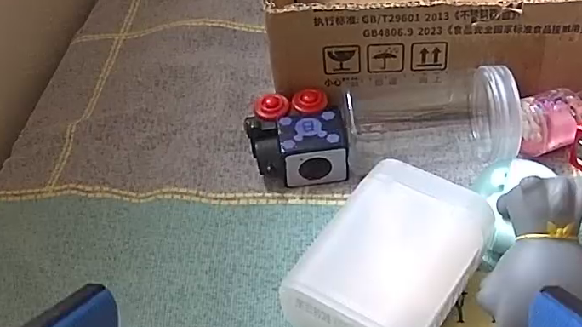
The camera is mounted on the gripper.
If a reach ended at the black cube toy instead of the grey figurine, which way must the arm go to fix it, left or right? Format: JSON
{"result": "right"}
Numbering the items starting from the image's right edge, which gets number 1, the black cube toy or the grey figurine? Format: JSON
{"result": "the grey figurine"}
